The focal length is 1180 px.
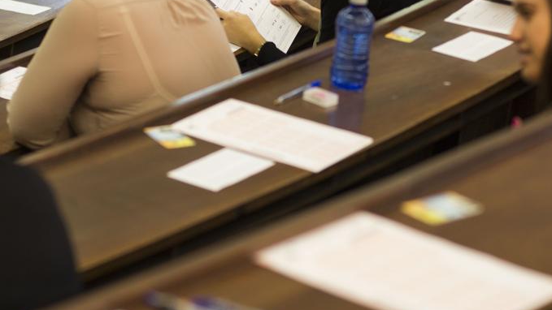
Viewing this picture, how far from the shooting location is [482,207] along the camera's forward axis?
1.82m

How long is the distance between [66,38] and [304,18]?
4.08 ft

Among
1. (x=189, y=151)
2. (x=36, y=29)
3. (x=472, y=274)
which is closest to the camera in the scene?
(x=472, y=274)

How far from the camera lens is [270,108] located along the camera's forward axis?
2599mm

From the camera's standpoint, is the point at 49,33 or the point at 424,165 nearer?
the point at 424,165

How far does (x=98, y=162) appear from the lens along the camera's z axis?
7.65ft

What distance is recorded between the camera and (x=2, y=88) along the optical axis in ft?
10.3

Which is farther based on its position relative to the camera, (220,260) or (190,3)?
(190,3)

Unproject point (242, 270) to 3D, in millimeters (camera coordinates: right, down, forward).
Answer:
(-46, 160, 1632)

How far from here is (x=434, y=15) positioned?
3302 mm

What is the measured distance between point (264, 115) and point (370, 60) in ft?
1.59

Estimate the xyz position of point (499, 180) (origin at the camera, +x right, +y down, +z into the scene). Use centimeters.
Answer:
(36, 4, 191)

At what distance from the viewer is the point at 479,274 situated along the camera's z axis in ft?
5.31

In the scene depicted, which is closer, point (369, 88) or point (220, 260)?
point (220, 260)

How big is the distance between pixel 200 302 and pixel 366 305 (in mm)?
217

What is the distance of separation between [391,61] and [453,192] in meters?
1.11

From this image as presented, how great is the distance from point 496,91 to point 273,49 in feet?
2.36

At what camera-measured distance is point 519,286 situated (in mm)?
1589

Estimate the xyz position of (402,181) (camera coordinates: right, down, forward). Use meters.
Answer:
(0.20, 0.04, 1.85)

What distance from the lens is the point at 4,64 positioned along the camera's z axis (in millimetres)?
3266

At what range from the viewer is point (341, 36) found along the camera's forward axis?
9.19 ft

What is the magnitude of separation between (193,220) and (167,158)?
266 mm

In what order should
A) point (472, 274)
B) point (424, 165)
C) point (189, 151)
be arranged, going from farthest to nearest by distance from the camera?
point (189, 151), point (424, 165), point (472, 274)
